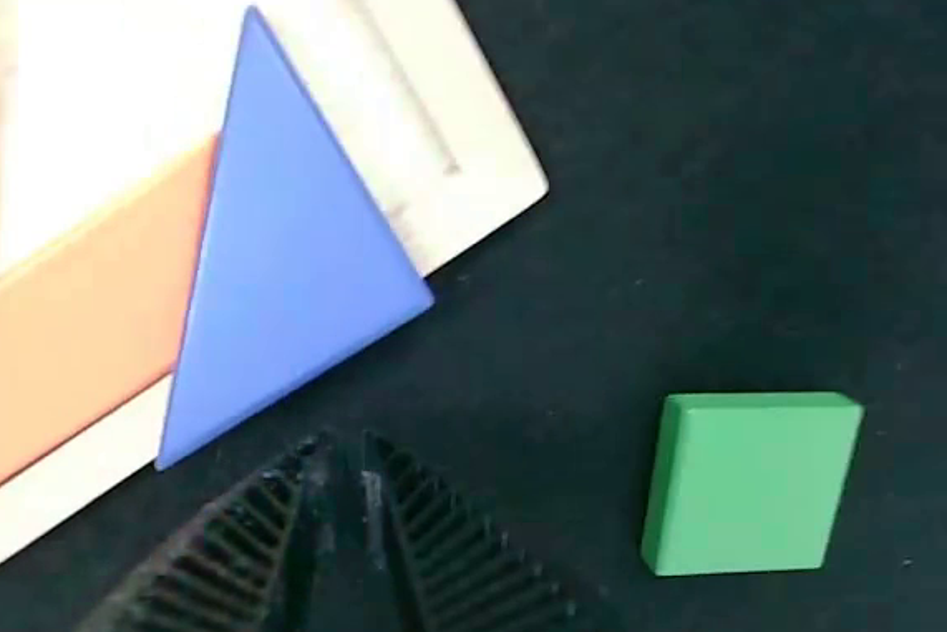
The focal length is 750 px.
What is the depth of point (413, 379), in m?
0.135
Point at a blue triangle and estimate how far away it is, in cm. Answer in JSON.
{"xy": [284, 247], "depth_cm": 11.6}
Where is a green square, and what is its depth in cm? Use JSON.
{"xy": [750, 485], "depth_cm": 14.2}
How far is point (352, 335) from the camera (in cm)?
12.2
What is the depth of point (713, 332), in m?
0.141
